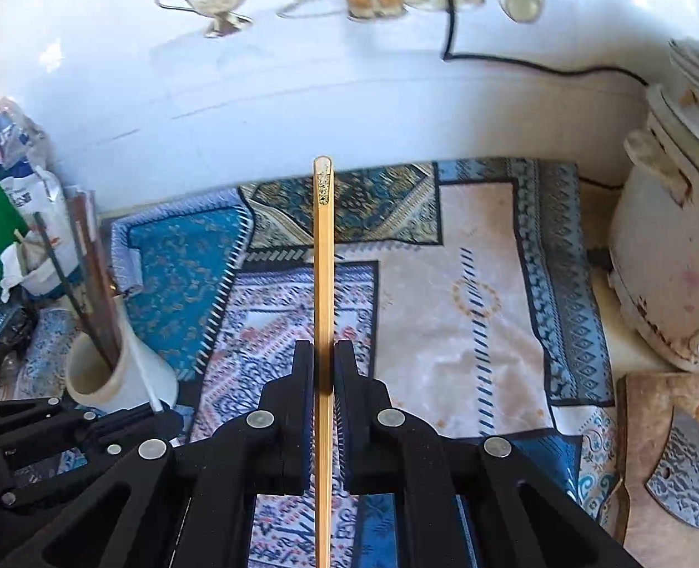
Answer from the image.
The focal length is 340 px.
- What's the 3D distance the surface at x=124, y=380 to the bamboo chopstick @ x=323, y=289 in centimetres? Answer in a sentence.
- A straight line from the surface at x=124, y=380 to the bamboo chopstick @ x=323, y=289 would be 23 cm long.
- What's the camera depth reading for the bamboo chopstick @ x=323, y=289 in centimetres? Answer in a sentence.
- The range from the camera to the bamboo chopstick @ x=323, y=289 is 12 cm.
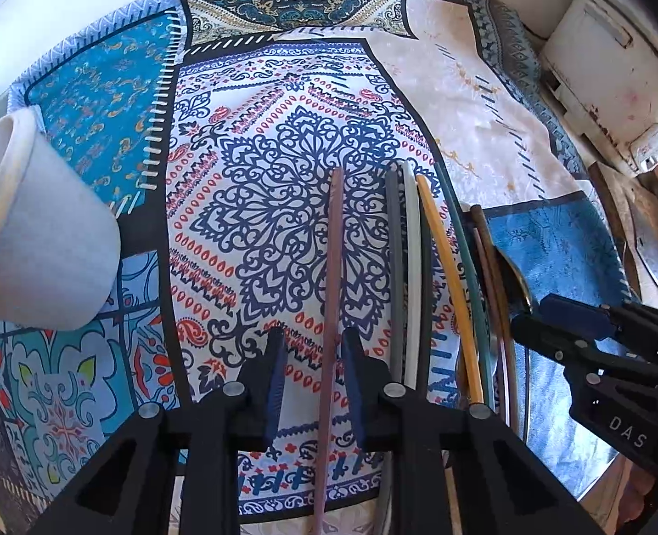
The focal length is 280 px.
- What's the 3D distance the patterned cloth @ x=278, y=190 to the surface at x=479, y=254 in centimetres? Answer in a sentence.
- A straight line from the patterned cloth @ x=278, y=190 to the surface at x=479, y=254 would be 12 cm long.
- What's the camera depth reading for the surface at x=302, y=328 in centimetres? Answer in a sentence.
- The range from the camera to the surface at x=302, y=328 is 13 cm.
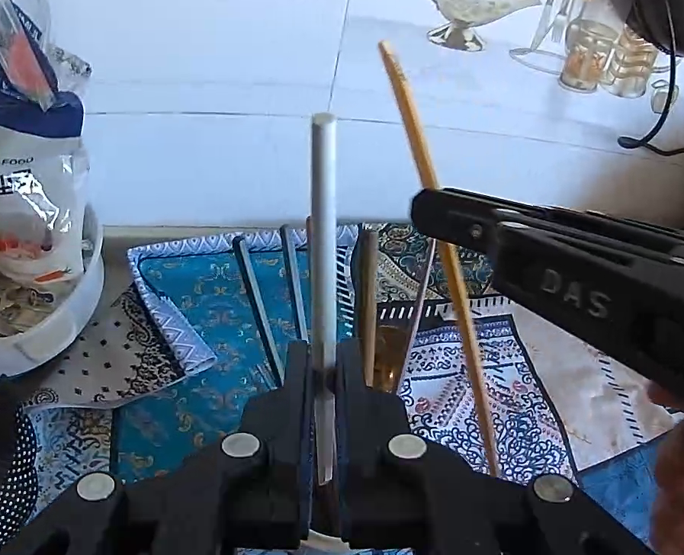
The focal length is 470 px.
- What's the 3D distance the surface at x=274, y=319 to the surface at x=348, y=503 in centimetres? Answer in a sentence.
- A straight line from the surface at x=274, y=319 to the surface at x=348, y=503 would be 38 cm long.
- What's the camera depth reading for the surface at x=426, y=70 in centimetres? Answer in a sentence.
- The range from the camera to the surface at x=426, y=70 is 37 cm.
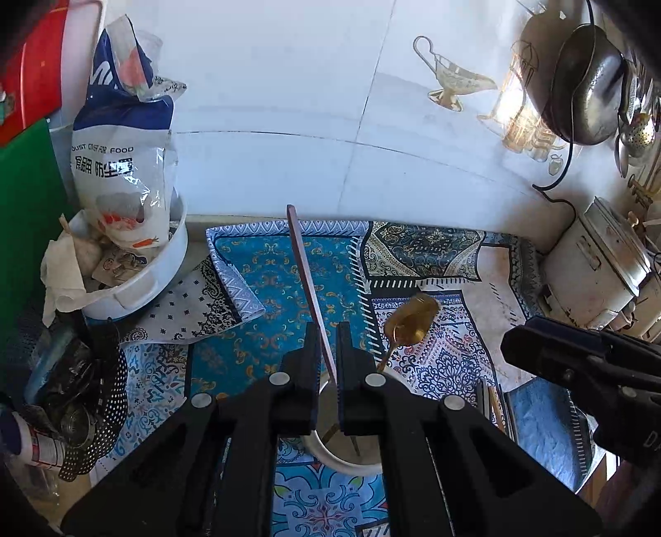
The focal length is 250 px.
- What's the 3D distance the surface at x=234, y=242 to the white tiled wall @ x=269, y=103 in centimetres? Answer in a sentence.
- A straight line from the surface at x=234, y=242 to the white tiled wall @ x=269, y=103 would be 19 cm long.
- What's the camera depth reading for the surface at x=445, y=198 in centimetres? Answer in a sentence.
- The range from the camera to the surface at x=445, y=198 is 36 cm.
